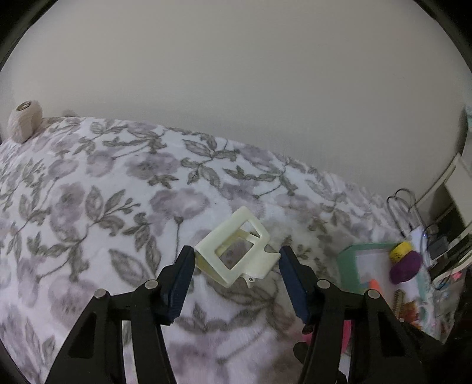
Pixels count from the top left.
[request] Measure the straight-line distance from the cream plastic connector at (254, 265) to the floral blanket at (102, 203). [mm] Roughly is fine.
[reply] Approx. 178 mm
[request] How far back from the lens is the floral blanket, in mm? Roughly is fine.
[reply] Approx. 167 mm
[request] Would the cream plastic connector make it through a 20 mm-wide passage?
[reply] No
